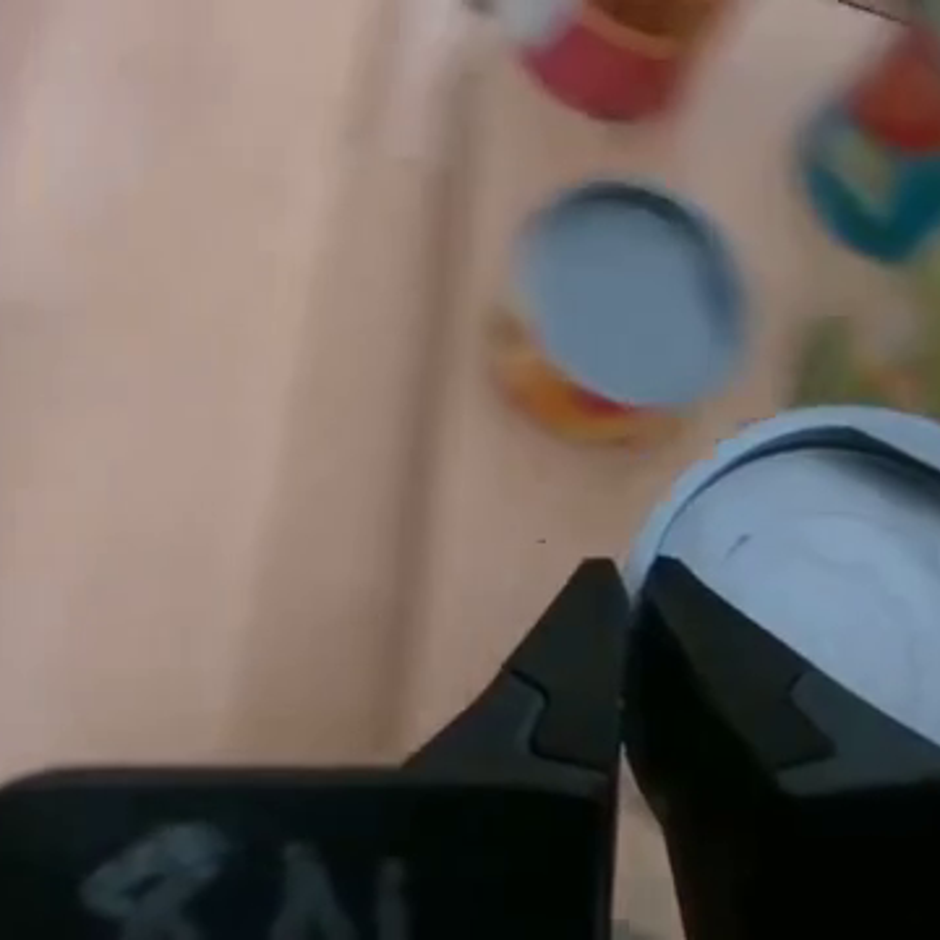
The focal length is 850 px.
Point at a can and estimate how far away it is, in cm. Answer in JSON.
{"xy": [617, 314], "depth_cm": 21.2}
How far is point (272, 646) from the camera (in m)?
0.235
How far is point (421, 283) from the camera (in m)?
0.279
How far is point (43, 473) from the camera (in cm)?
23.0
